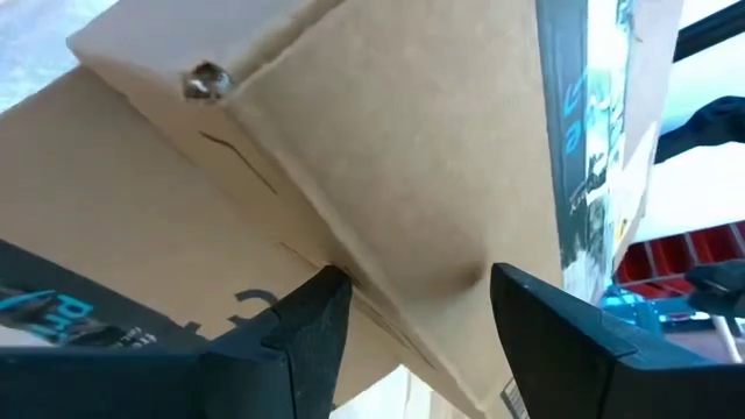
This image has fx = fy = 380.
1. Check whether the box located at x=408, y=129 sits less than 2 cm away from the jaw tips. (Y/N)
N
